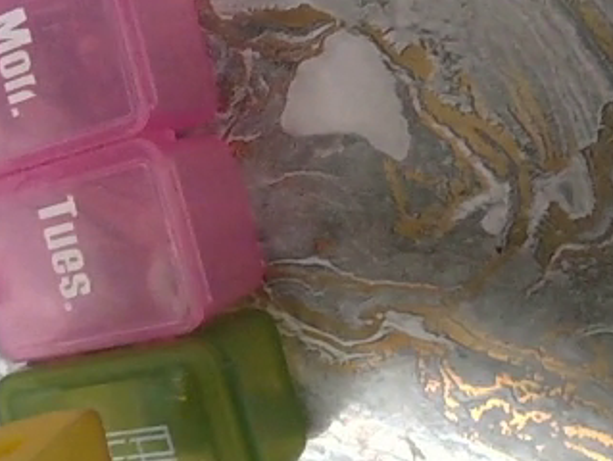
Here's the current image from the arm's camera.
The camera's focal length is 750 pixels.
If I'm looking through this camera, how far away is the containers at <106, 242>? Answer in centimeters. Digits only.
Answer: 11.0
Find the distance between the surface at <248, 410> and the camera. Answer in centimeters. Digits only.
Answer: 11.1
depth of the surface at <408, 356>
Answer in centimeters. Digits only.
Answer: 12.0
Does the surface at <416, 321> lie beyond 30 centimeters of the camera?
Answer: no
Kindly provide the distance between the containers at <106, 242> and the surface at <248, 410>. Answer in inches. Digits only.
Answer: 1.2
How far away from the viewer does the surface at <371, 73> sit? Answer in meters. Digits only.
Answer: 0.113
